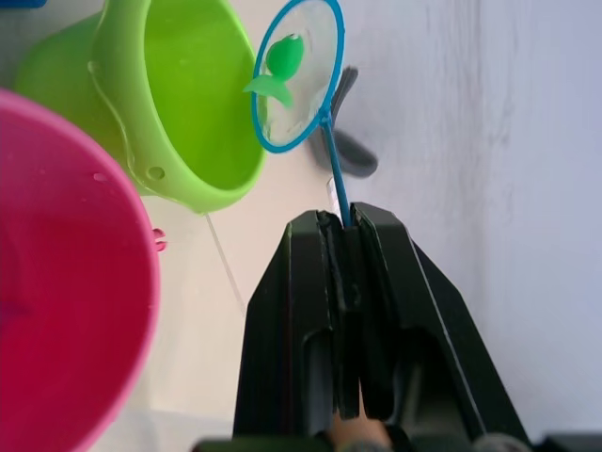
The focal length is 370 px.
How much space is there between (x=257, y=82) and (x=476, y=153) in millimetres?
496

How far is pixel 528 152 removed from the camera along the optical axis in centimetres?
54.9

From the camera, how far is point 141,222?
0.13 m

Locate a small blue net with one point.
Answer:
(296, 81)

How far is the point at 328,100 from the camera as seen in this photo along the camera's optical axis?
149mm

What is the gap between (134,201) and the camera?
12.9cm

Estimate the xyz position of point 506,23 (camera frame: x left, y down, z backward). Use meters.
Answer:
(-0.273, -0.266, -0.483)

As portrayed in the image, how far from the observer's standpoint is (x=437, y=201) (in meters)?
0.63

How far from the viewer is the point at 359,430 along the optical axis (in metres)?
0.06

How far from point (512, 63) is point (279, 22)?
471 millimetres

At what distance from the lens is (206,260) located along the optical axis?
28.4 cm

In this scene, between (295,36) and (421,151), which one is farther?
(421,151)

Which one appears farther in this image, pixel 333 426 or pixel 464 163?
pixel 464 163

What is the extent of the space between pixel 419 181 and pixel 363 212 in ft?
1.90

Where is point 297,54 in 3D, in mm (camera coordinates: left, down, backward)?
(2, -83, -179)

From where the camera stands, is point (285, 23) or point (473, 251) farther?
point (473, 251)

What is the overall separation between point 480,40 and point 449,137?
13.8cm

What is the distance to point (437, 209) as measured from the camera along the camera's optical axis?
0.64 m
